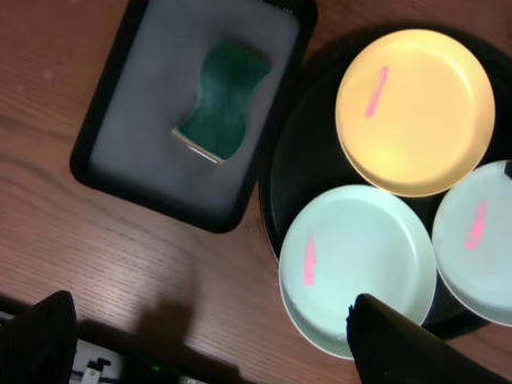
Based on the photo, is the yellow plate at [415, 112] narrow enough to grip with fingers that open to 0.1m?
no

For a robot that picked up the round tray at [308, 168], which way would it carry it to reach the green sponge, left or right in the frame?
left

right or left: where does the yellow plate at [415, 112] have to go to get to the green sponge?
left

